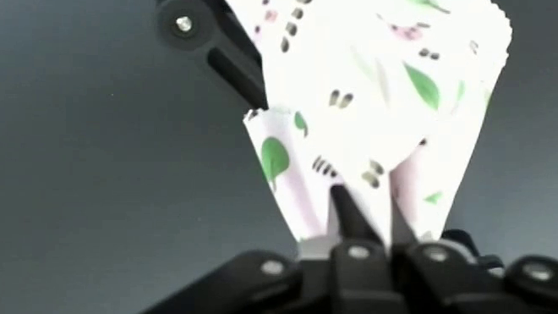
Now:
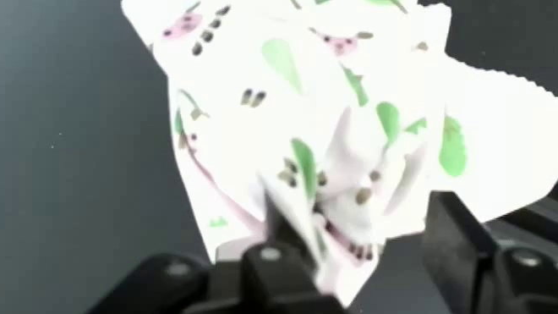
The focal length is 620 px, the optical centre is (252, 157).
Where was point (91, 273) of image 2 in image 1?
out of view
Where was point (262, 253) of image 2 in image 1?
on the gripper
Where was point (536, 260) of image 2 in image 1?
on the gripper
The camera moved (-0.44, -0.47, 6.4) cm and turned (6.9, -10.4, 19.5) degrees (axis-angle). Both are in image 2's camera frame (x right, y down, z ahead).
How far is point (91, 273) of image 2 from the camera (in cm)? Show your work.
Match in image 1: out of view, so can't triangulate
Depth ≈ 48.4 cm
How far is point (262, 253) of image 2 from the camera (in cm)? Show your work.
Match in image 1: it moves with the camera, so can't triangulate
Depth ≈ 12.7 cm
